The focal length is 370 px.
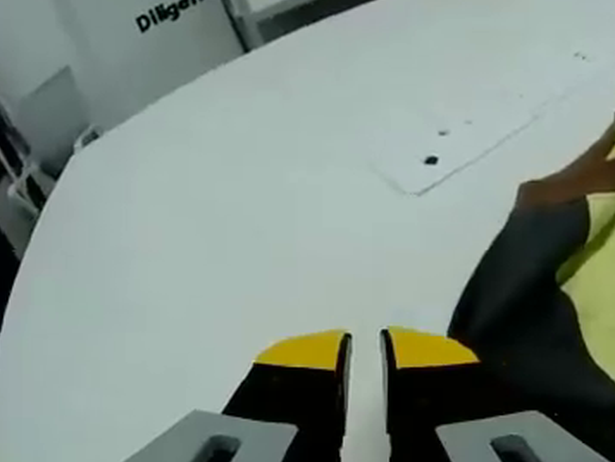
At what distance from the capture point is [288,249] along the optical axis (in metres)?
0.241

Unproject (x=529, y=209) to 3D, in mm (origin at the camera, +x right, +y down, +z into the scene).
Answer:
(116, -8, 167)

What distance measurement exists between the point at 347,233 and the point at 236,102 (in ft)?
1.130

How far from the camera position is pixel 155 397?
7.58 inches

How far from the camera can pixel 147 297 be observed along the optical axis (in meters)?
0.260

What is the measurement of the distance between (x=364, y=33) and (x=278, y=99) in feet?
0.725

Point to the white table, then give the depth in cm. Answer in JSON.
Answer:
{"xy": [207, 237], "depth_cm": 28.5}

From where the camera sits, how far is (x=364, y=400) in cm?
15.3

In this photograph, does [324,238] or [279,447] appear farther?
[324,238]

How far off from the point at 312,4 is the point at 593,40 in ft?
6.422

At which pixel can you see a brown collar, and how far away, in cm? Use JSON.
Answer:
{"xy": [608, 173], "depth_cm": 14.4}

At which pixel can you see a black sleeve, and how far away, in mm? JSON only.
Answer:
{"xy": [534, 324], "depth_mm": 131}

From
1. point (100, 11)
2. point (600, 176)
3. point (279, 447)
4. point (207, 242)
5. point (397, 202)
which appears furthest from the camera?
point (100, 11)

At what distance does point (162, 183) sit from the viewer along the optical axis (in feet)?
1.278

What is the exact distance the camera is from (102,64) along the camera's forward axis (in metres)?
1.838

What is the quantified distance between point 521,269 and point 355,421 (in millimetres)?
101

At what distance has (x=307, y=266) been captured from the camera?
224 millimetres

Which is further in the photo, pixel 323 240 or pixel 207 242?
pixel 207 242

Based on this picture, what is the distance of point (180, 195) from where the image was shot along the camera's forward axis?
0.351m

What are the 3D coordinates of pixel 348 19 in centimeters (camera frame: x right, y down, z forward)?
(7.3, -42.3, 64.8)
